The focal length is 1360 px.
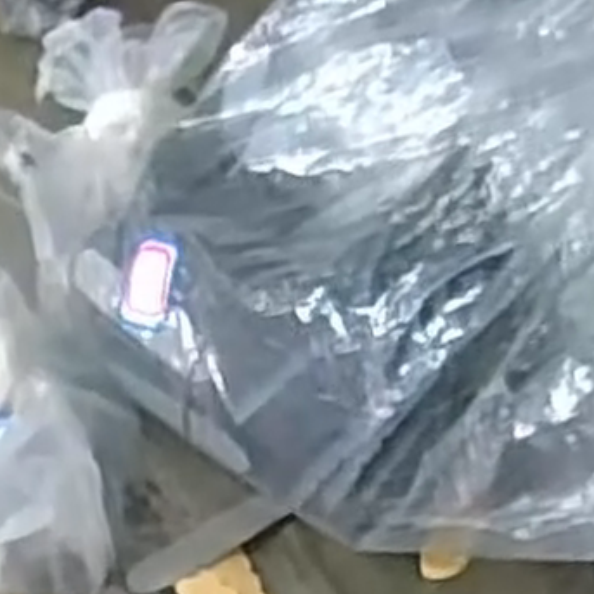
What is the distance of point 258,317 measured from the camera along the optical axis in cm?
50.5

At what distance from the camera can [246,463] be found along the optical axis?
52.9cm

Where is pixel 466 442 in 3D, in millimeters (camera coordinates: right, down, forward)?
(58, 50, 478)

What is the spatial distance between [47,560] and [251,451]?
8.9 cm

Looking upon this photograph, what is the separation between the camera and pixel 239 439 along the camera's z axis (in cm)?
52.3

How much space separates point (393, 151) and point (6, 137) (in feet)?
0.577

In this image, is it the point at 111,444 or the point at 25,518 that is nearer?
the point at 25,518

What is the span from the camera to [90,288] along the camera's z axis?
56.2 cm

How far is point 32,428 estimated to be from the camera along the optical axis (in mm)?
522

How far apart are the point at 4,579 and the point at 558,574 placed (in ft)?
0.696

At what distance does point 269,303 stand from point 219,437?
62 millimetres

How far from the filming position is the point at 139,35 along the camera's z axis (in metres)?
0.697

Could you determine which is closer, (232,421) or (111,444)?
(232,421)

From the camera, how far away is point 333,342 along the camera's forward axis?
48.6 centimetres

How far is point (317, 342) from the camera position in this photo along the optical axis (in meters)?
0.489

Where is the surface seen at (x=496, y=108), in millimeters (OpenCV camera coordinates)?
(78, -74, 551)

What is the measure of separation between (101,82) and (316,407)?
0.854 ft

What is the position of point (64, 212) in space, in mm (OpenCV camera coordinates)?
(-105, -39, 610)

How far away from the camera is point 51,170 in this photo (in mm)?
615

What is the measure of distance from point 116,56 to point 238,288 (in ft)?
0.686
